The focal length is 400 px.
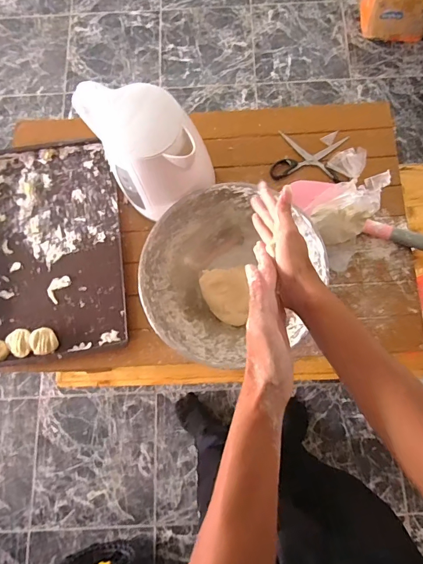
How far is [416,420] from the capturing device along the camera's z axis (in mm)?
380

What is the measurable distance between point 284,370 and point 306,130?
481mm

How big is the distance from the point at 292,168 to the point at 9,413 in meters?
1.286

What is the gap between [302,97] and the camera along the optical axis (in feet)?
4.911

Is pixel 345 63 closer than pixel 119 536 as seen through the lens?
No

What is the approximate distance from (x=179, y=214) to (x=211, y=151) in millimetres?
165

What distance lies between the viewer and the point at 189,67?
5.125ft

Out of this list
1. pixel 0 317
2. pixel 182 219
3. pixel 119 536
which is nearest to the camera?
pixel 182 219

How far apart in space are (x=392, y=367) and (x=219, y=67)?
1514mm

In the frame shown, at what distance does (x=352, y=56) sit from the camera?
4.862ft

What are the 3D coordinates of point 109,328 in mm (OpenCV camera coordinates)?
(-163, 73, 663)

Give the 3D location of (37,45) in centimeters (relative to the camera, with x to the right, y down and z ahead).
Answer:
(-72.5, -99.4, 163.2)

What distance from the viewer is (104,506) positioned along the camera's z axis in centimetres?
136.3

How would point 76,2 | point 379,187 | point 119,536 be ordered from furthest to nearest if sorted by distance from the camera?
point 76,2
point 119,536
point 379,187

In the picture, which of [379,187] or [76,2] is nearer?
[379,187]

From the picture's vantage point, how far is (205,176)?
2.127 feet

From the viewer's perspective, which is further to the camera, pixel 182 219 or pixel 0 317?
pixel 0 317

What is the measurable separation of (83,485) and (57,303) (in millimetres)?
951

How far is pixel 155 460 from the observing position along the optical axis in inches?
54.02

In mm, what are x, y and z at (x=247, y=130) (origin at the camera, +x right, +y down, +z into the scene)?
(66, -276, 691)

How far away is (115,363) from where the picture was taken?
0.663 metres

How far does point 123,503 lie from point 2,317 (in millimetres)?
941

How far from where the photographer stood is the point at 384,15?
132.6 cm
